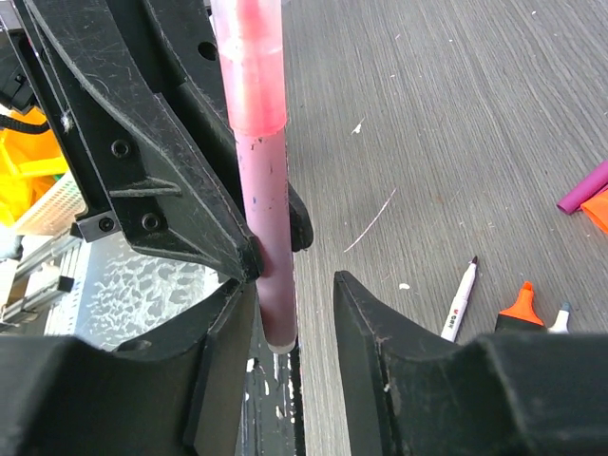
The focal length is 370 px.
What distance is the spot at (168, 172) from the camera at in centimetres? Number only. 11.6
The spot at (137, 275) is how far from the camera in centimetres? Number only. 58.3
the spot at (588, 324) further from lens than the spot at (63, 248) No
